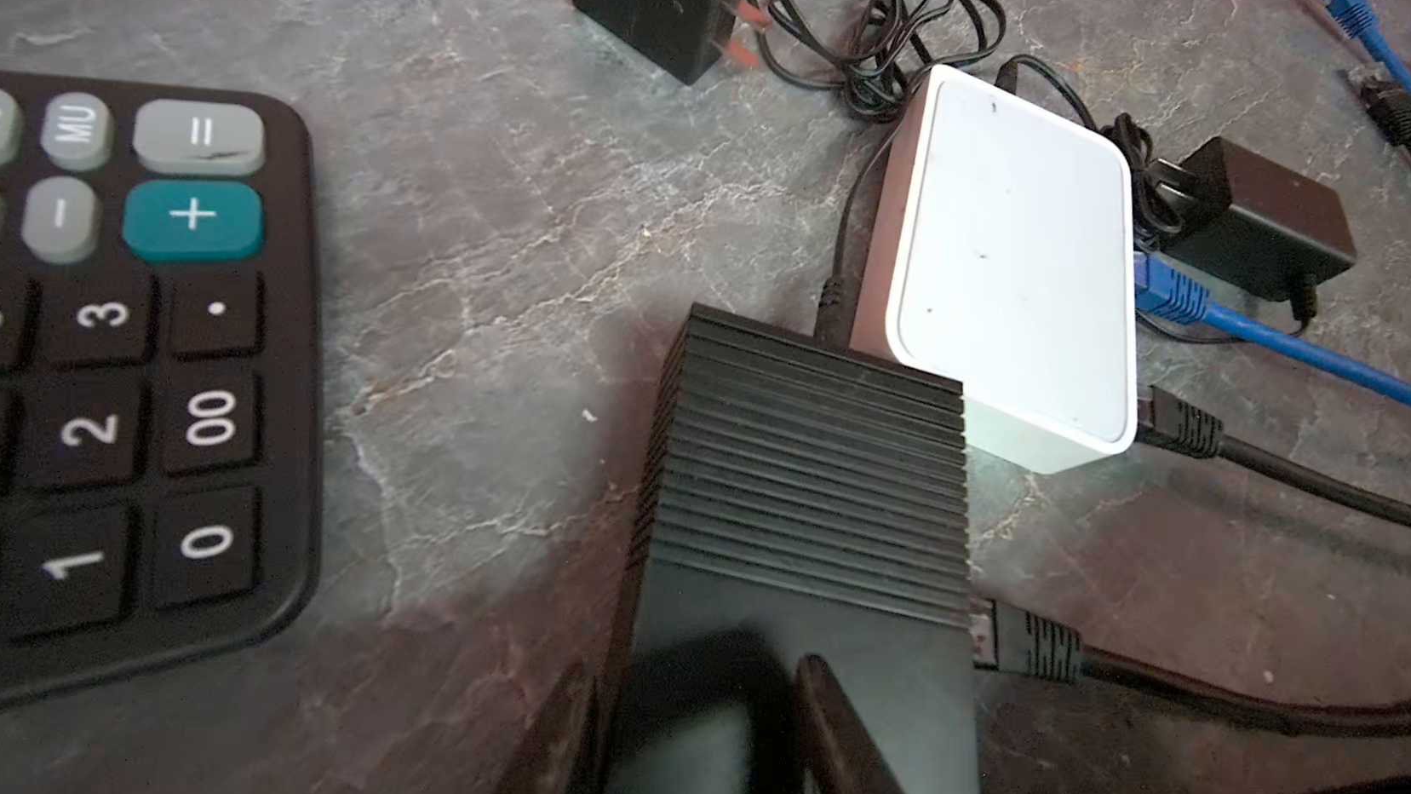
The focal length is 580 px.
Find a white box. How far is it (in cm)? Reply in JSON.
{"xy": [1020, 265], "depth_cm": 15.6}
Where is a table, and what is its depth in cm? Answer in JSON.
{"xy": [507, 212], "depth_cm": 15.7}
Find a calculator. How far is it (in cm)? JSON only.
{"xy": [89, 388], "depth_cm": 10.2}
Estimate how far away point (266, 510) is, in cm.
10.5
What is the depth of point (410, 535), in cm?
12.0
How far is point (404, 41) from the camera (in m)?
0.173
